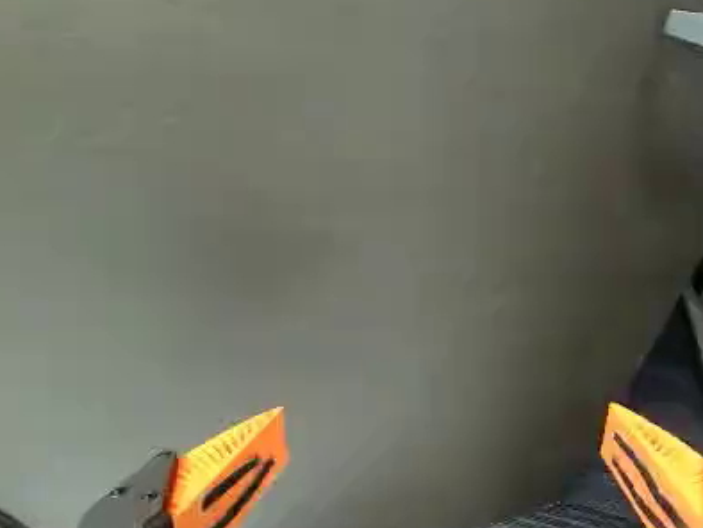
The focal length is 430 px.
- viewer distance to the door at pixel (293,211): 37.4 cm
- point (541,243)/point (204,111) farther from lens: point (541,243)
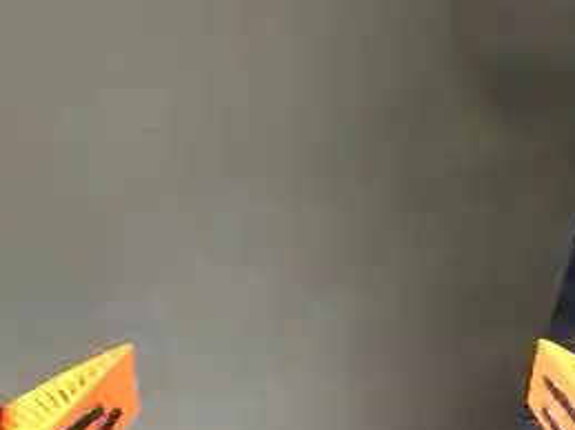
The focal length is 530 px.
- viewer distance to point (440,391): 54.8 cm
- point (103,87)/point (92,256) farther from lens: point (92,256)
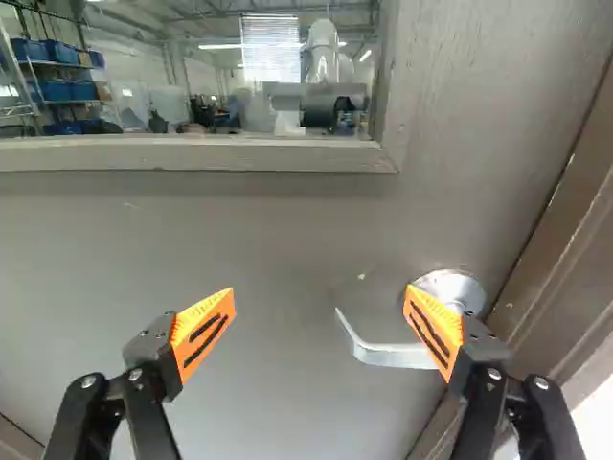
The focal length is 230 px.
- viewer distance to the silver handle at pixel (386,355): 19.2 cm
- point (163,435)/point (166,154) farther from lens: point (166,154)
